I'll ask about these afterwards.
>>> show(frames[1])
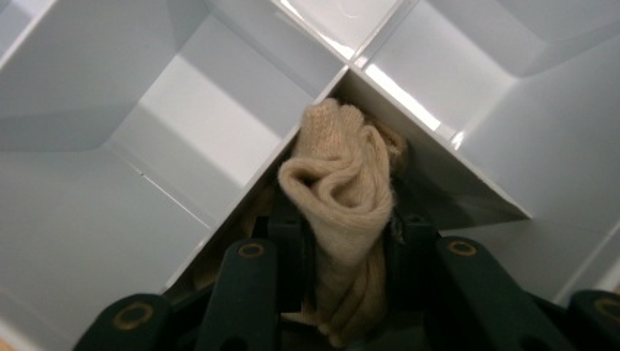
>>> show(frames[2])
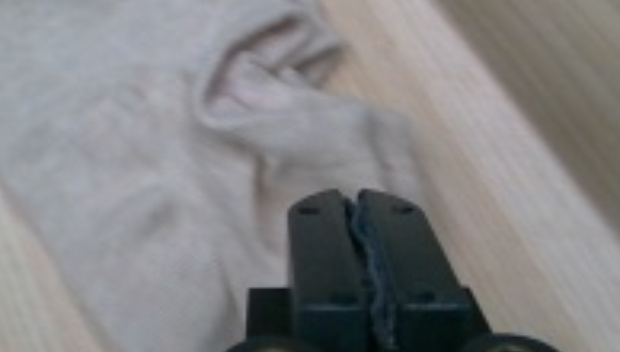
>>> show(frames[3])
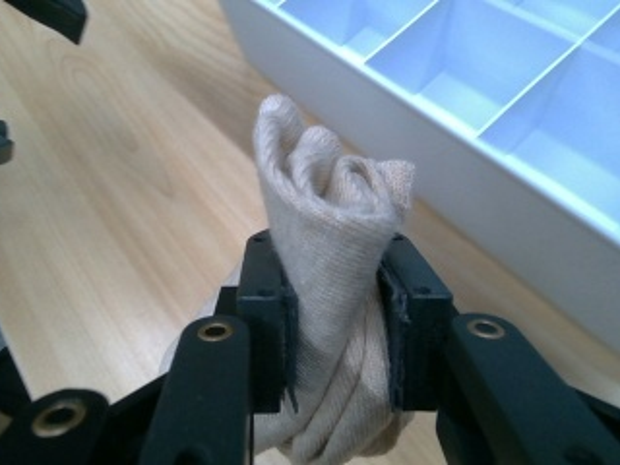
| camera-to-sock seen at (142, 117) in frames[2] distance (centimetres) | 17.6 |
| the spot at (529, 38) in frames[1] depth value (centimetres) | 12.8 |
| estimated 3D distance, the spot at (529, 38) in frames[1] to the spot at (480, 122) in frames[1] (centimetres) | 3.9 |
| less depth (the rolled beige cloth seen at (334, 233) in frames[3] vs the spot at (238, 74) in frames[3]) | rolled beige cloth seen at (334, 233) in frames[3] |
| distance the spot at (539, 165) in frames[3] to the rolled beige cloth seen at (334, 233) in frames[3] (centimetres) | 18.6 |
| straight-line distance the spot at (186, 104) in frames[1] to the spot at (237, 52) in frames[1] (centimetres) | 3.0 |
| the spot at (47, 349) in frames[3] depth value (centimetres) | 22.3 |
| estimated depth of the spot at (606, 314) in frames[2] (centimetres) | 15.1 |
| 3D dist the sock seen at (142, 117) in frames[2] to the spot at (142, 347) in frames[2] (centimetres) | 5.8 |
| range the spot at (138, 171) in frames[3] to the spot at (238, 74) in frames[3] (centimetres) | 9.3 |
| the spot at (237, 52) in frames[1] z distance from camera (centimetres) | 12.7 |
